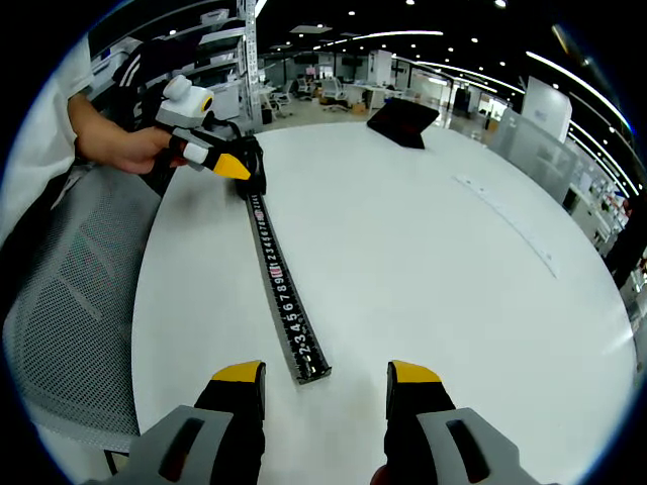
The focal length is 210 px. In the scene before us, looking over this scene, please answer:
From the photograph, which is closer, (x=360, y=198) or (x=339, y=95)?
(x=360, y=198)

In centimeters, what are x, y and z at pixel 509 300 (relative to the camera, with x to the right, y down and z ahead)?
(21.3, 5.0, 17.9)

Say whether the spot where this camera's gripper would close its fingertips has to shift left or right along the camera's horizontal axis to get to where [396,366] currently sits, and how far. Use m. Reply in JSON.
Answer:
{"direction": "right", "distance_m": 0.031}

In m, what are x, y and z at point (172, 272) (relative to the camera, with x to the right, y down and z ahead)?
(-0.181, 0.017, 0.203)

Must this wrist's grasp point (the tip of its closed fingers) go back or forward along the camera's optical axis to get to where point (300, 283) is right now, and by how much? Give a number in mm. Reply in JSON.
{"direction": "forward", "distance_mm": 73}

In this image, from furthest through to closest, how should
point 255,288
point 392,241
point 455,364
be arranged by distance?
point 392,241
point 255,288
point 455,364

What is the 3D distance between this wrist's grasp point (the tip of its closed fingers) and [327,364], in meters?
0.020

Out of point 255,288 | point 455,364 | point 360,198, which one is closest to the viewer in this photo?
point 455,364

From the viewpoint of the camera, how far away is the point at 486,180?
14.49 inches

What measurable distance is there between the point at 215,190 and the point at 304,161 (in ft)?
0.559

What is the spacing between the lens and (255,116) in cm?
89.8

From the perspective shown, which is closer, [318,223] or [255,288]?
[255,288]

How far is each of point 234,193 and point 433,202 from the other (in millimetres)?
307

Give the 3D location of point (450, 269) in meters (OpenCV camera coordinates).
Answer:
(0.137, 0.013, 0.209)

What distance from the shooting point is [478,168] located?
40.9 centimetres

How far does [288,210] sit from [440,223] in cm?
20.3

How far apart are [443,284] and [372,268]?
0.254 ft

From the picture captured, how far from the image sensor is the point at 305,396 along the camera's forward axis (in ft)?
0.437

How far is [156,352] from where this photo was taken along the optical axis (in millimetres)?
141

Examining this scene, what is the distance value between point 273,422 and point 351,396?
61 millimetres

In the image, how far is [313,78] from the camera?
4107mm

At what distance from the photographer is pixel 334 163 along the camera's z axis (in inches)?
14.30

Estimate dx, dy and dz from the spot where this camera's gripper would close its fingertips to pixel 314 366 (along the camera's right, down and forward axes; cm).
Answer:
(-1.2, 1.5, 1.3)

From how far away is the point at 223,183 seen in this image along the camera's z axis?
330mm

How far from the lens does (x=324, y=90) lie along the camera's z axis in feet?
12.421

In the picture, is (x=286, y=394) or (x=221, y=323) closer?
(x=286, y=394)

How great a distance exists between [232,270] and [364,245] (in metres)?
0.144
